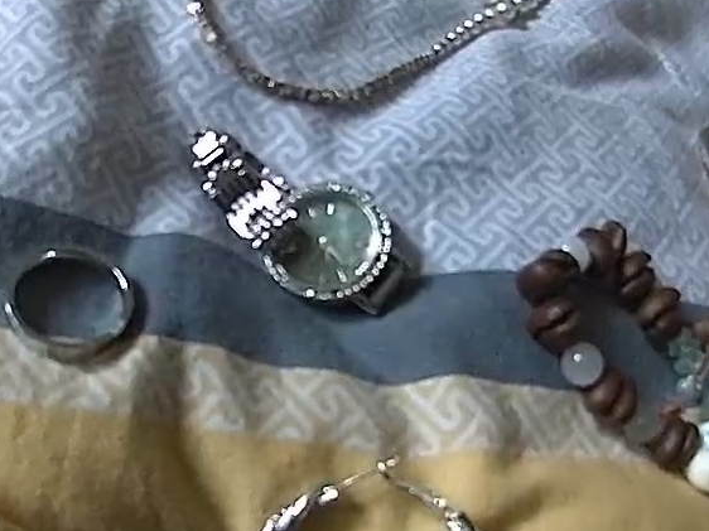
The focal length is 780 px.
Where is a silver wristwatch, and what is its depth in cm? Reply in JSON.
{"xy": [323, 242], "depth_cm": 13.9}
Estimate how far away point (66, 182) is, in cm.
12.9
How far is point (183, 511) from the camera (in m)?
0.11
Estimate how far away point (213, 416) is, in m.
0.11
